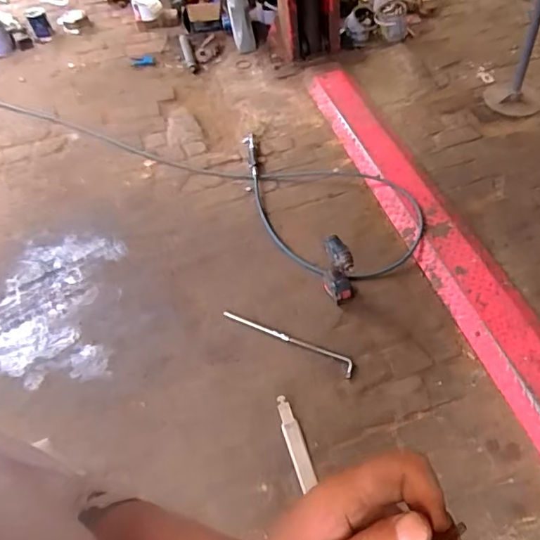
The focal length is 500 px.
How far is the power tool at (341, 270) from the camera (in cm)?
171.4
